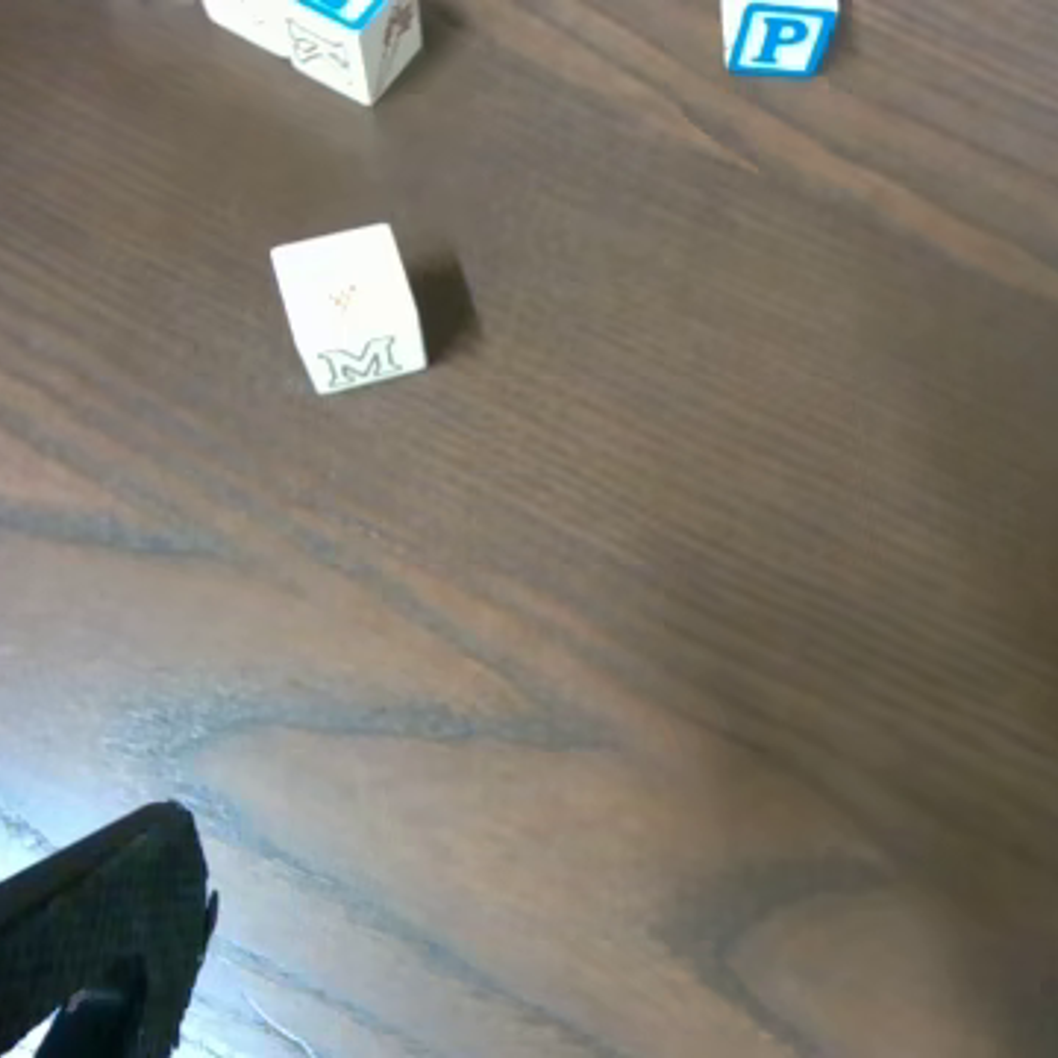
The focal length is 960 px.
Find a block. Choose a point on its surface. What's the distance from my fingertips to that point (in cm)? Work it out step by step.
Where the fingertips would meet: at (653, 875), depth ≈ 9.5 cm
Block: at (342, 274), depth ≈ 23.9 cm
Ahead = object depth − fingertip depth = 23.9 − 9.5 = 14.4 cm
Right of the fingertips ≈ -7.8 cm
Down from the fingertips ≈ -9.8 cm
Total distance = √(ahead² + right² + down²) = √(14.4² + (-7.8)² + (-9.8)²) = 19.1 cm
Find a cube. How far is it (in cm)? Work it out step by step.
Location: (374, 45)
Opposite edges: (292, 52), (415, 52)
Size in pixels = 415 − 292 = 123 px
Physical size ≈ 3.6 cm
Depth = focal length × physical size / size in pixels = 960 × 3.6 / 123 = 28.1 cm
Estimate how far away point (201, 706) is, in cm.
23.2
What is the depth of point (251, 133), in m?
0.28
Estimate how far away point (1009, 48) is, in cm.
33.3
